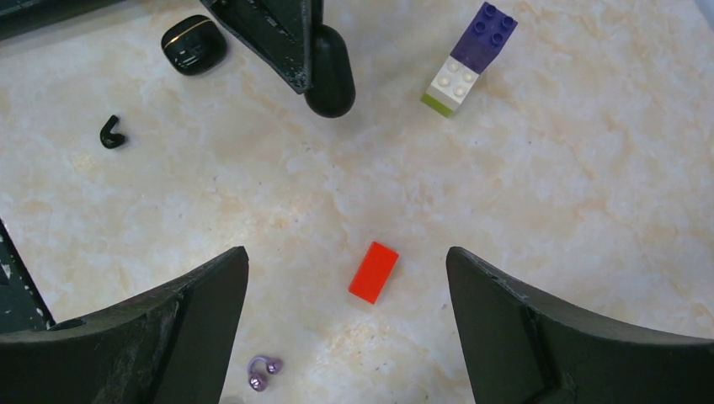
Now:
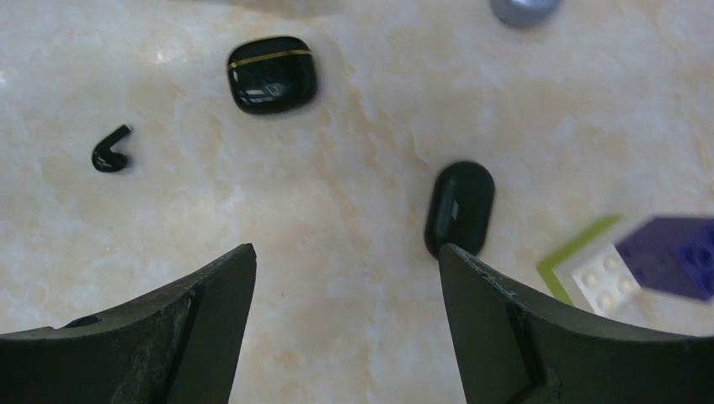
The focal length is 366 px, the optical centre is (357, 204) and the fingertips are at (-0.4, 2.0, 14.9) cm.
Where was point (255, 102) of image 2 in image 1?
[189, 64]
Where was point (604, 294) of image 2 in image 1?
[457, 87]
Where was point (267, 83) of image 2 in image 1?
[191, 48]
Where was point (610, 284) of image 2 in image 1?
[458, 80]
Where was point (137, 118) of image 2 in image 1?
[119, 109]
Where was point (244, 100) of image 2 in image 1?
[182, 66]
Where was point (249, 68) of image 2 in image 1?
[176, 42]
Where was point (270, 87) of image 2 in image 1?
[194, 49]
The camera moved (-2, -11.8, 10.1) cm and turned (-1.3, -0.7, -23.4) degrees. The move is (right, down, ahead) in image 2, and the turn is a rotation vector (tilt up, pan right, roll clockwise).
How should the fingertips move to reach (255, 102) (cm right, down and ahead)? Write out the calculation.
Match in image 1: (189, 64)
Lens distortion: small
With the camera's turn undone = (189, 64) rotated by (1.3, 0.7, 23.4) degrees = (264, 0)
Disparity in y = 0 - 102 = -102 px
Pixels from centre = 0 - 204 = -204 px
Depth = (focal length * move down - pixels from centre * move ahead) / disparity = (366 * (-11.8) - (-204) * 10.1) / (-102) = (-4318.8 - (-2060.4)) / (-102) = -2258.4 / (-102) = 22.1 cm
Right of the camera = (x - centre x) * depth / focal length = (255 - 357) * 22.1 / 366 = -6.2 cm
Down from the camera = (y - centre y) * depth / focal length = (102 - 204) * 22.1 / 366 = -6.2 cm
Offset = (right, down, depth) - fingertips = (-6.2, -6.2, 22.1) - (-0.4, 2.0, 14.9) = (-5.8, -8.2, 7.2) cm
Between the fingers? no
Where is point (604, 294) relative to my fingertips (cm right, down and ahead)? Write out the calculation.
Match in image 1: (457, 87)
Lens distortion: small
With the camera's turn undone = (457, 87) rotated by (1.3, 0.7, 23.4) degrees = (503, 128)
Disparity in y = 128 - 294 = -166 px
Pixels from centre = 128 - 204 = -76 px
Depth = (focal length * move down - pixels from centre * move ahead) / disparity = (366 * (-11.8) - (-76) * 10.1) / (-166) = (-4318.8 - (-767.6)) / (-166) = -3551.2 / (-166) = 21.4 cm
Right of the camera ~ 14.7 cm
Down from the camera ~ 5.3 cm
Offset = (right, down, depth) - fingertips = (14.7, 5.3, 21.4) - (-0.4, 2.0, 14.9) = (15.1, 3.3, 6.5) cm
Between the fingers? no
